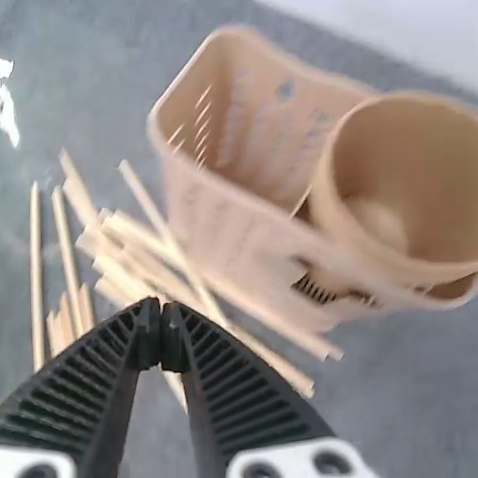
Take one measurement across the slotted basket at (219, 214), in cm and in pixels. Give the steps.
Real size ≈ 15.8 cm
Edge pixels: (203, 42), (365, 314)
Apparent size = √((365 − 203)² + (314 − 42)²) = 317 px
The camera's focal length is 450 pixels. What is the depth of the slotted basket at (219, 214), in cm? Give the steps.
Depth = focal length × real size / apparent size = 450 × 15.8 / 317 = 22.4 cm
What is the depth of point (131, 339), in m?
0.112
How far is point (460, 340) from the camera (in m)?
0.324
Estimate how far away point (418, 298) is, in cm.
18.0
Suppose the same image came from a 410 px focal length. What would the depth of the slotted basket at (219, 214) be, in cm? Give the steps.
Depth = focal length × real size / apparent size = 410 × 15.8 / 317 = 20.4 cm
